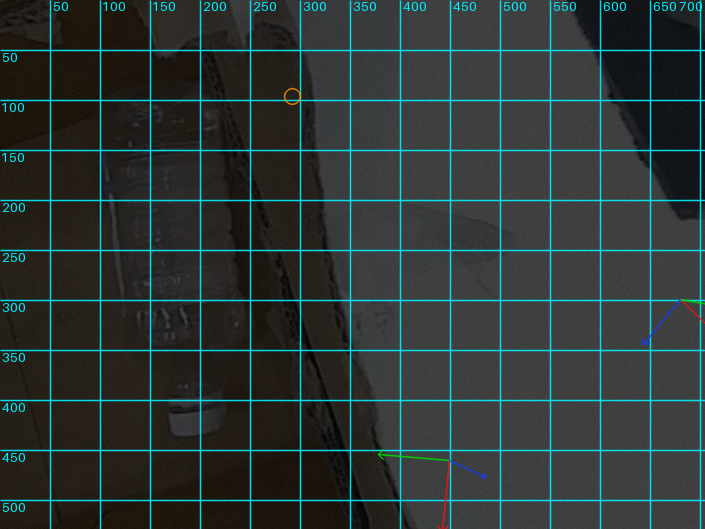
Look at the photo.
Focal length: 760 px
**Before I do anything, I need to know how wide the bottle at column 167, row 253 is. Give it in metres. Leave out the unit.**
0.061

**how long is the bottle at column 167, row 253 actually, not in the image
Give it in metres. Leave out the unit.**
0.182

